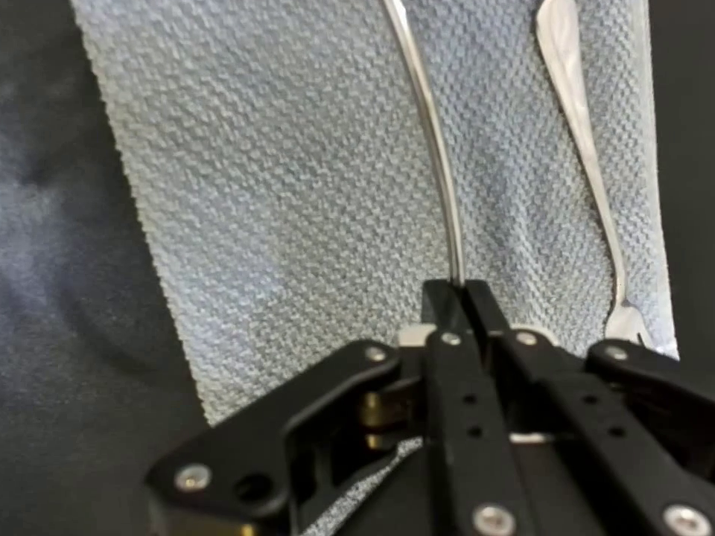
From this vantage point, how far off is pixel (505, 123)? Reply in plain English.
Looking through the camera, pixel (505, 123) is about 207 mm away.
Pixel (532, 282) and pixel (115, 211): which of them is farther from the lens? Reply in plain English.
Of pixel (532, 282) and pixel (115, 211), the one with the larger depth is pixel (532, 282).
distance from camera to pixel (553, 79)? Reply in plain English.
From the viewpoint of this photo, pixel (553, 79) is 211 mm away.
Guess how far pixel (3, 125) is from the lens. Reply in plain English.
From where the picture was taken, pixel (3, 125) is about 160 mm away.
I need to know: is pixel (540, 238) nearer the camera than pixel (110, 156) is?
No.
